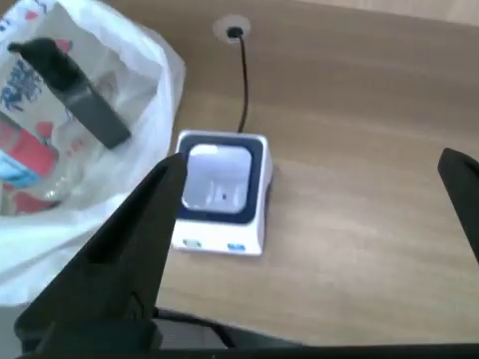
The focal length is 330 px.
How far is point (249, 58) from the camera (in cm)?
49.1
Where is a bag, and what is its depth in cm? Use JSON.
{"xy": [23, 245], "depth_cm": 31.5}
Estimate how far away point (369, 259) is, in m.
0.358
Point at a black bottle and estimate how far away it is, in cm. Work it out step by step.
Location: (63, 76)
Edges: (60, 100), (85, 75)
Size in pixels = sqrt((85 - 60)^2 + (100 - 75)^2) = 35 px
True size: about 3.7 cm
Depth = focal length * true size / size in pixels = 330 * 3.7 / 35 = 34.9 cm
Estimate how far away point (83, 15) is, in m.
0.381
